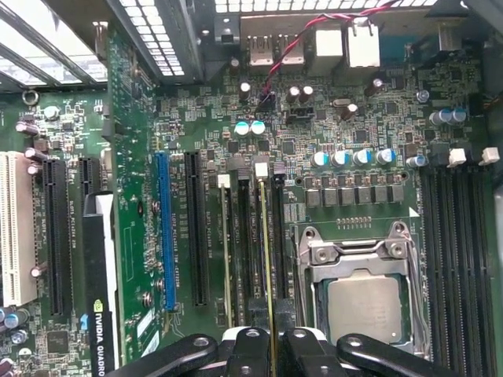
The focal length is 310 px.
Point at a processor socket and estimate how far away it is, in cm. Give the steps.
Position in the image: (363, 307)
Endpoints: (327, 307), (400, 305)
Apparent size = √((400 − 327)² + (307 − 305)²) = 73 px
Real size ≈ 4.4 cm
Depth = focal length × real size / apparent size = 310 × 4.4 / 73 = 18.7 cm
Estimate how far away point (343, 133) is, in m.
0.193
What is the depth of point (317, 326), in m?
0.185
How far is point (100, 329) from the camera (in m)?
0.117
